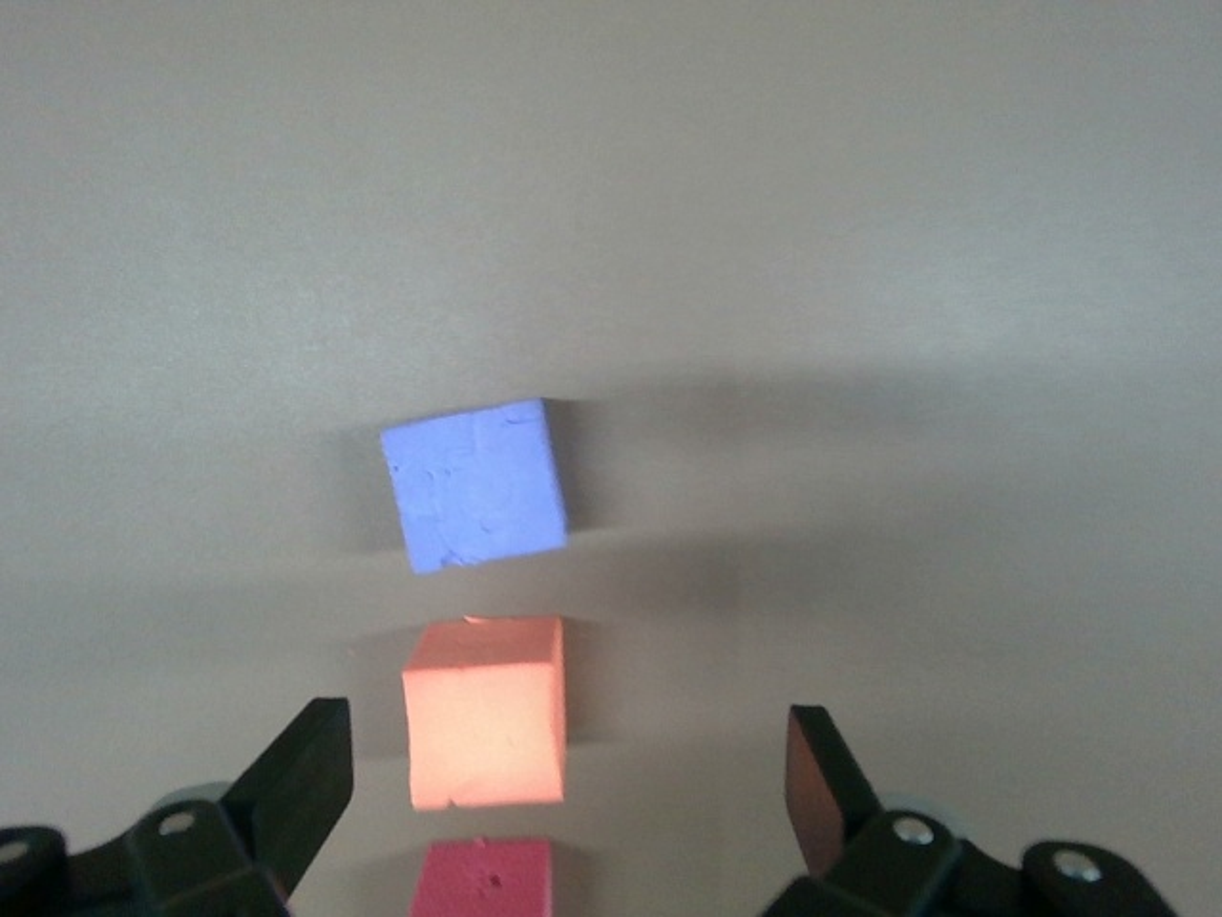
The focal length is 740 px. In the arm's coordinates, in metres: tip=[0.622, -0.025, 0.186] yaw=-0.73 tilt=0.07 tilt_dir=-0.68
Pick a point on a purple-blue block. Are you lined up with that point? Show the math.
Purple-blue block: at (472, 476)
Spot straight below the gripper: (569, 563)
Offset right in the image ~ -0.036 m
Offset up in the image ~ 0.049 m
Image right, in the arm's axes = (cos(yaw), sin(yaw)) = (cos(-0.73), sin(-0.73)) = (0.745, -0.667)
Image up, in the arm's axes = (-sin(yaw), cos(yaw)) = (0.667, 0.745)
Move = offset right * image right + offset up * image up = -0.036 * (0.745, -0.667) + 0.049 * (0.667, 0.745) = (0.006, 0.061) m
New position = tip + move = (0.622, -0.025) + (0.006, 0.061) = (0.628, 0.036) m
Length of the move = sqrt(0.006**2 + 0.061**2) = 0.061 m
Lined up (within 0.02 m)? 0.061 >= 0.02, so no
